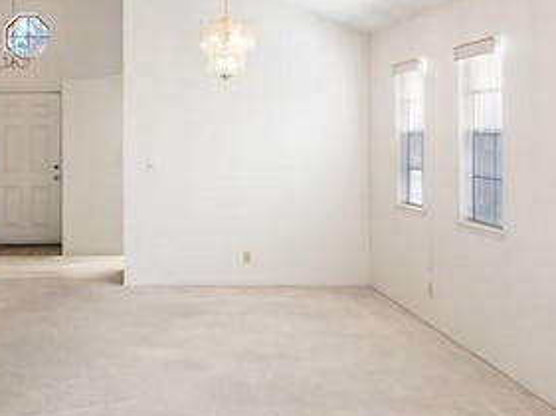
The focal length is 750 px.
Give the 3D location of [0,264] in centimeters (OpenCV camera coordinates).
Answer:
(-298, 62, 778)

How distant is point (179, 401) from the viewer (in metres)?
3.89

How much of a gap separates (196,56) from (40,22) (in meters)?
3.15

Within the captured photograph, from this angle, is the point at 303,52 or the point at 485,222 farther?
the point at 303,52

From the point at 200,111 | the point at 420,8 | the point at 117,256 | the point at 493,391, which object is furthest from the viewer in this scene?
the point at 117,256

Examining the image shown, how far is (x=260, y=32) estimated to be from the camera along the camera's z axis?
22.7ft

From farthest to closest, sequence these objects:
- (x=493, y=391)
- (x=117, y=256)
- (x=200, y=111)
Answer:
(x=117, y=256), (x=200, y=111), (x=493, y=391)

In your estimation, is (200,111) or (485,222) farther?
(200,111)

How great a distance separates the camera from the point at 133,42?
6.73 m

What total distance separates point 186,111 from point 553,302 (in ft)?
12.5

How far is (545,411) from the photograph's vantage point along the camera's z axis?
3994 millimetres

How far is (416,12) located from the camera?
5.81 m

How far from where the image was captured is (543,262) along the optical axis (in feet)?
13.6

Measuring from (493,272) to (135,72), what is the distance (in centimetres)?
367

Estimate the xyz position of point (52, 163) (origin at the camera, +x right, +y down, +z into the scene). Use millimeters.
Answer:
(-2874, -560, 9195)

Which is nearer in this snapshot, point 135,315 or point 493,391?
point 493,391

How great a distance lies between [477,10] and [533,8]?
692 mm

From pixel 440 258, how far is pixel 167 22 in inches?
127

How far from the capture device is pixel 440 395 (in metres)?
4.17

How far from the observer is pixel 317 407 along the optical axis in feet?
12.8

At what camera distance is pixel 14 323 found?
17.5 feet

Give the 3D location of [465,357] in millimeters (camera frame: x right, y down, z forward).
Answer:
(1127, 903, 4916)

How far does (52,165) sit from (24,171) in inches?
14.2
